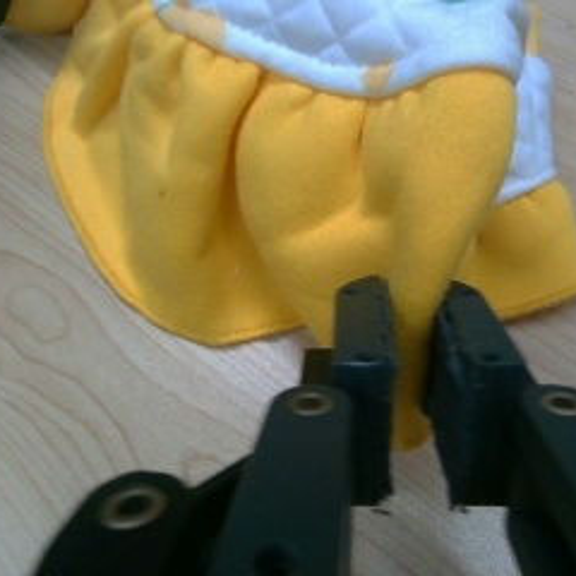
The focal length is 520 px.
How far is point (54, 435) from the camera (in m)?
0.130
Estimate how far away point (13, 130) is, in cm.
19.0
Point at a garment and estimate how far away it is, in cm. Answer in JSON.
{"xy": [298, 142], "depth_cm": 10.5}
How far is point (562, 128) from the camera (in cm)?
18.0
